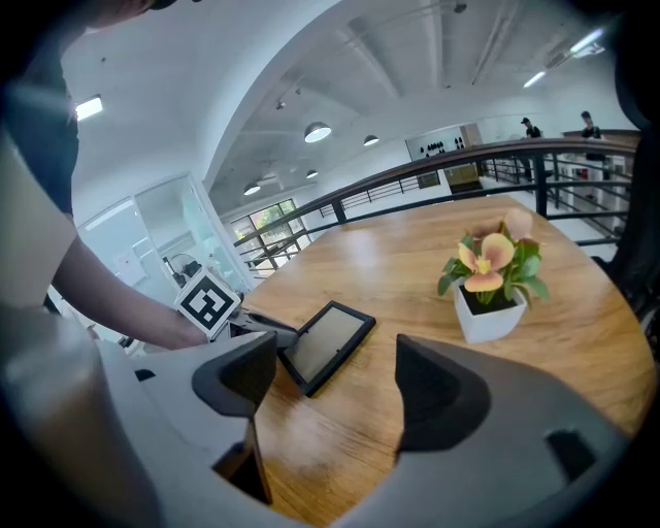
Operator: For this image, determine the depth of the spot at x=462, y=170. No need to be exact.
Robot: Roughly 145 in.
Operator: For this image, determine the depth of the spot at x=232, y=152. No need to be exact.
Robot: Roughly 120 in.
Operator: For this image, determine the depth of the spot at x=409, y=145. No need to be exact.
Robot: Roughly 176 in.
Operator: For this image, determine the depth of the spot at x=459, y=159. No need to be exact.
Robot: Roughly 22 in.
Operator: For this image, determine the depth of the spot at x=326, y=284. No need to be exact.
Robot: Roughly 16 in.
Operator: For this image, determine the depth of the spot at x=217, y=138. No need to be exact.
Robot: Roughly 51 in.
